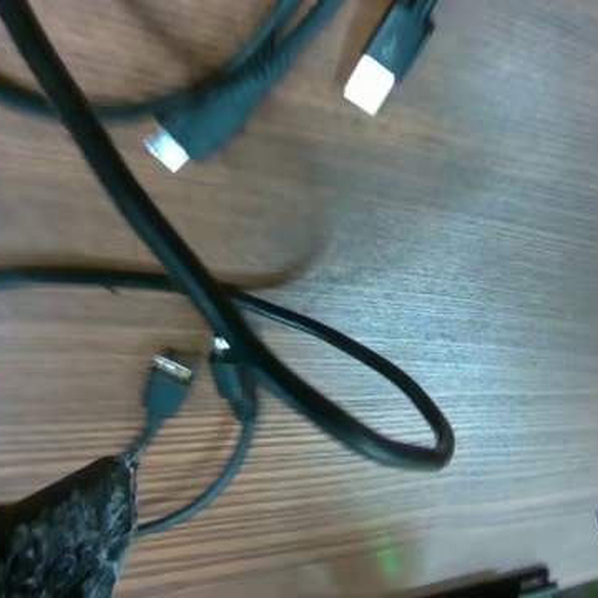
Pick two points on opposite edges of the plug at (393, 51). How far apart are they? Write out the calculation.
Actual size ~ 1.5 cm
Endpoints: (370, 37), (412, 64)
Apparent size = sqrt((412 - 370)**2 + (64 - 37)**2) = 50 px
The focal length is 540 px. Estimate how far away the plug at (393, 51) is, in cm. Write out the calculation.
Distance = focal length * actual size / apparent size = 540 * 1.5 / 50 = 16.2 cm
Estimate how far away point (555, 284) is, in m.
0.261
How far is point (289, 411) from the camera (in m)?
0.245
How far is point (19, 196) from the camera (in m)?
0.153
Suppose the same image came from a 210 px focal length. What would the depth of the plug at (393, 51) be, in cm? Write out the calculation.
Distance = focal length * actual size / apparent size = 210 * 1.5 / 50 = 6.3 cm
